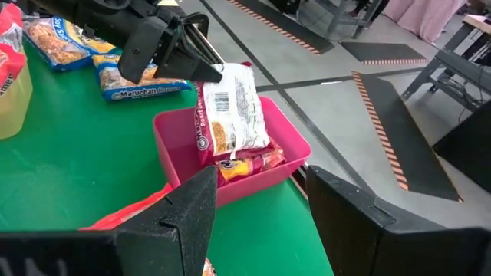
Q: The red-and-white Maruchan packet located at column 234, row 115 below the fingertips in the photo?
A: Nope.
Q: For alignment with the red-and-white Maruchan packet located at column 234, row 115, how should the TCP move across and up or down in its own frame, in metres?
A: It's 0.023 metres to the left and 0.031 metres down in the gripper's frame.
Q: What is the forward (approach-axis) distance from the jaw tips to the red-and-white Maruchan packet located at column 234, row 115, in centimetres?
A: Estimated 20.9 centimetres.
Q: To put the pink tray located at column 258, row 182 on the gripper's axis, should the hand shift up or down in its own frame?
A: To aim directly at the pink tray located at column 258, row 182, the end effector must shift, in its own frame, down.
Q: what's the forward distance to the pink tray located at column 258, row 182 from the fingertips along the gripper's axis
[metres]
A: 0.178 metres in the pointing direction.
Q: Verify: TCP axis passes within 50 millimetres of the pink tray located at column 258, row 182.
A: Nope
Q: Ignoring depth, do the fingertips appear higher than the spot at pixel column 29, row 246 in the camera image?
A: Yep.
